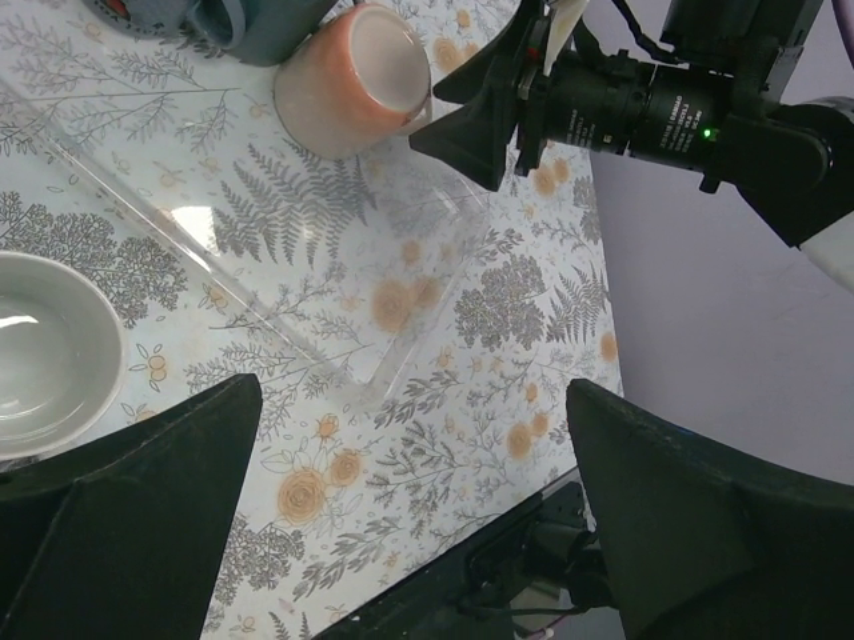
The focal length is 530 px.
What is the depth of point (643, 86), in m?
0.308
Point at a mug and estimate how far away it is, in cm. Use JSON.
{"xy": [354, 90], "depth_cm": 34.2}
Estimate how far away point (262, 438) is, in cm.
37.9
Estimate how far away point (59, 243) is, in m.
0.303
